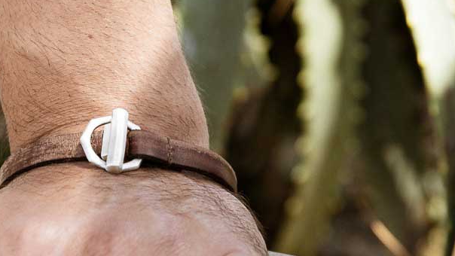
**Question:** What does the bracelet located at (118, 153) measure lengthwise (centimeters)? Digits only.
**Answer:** 6.6

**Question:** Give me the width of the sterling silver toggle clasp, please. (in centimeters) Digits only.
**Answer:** 1.8

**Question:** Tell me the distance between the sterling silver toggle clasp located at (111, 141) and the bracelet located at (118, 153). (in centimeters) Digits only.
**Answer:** 0.5

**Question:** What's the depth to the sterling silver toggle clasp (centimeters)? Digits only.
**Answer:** 47.3

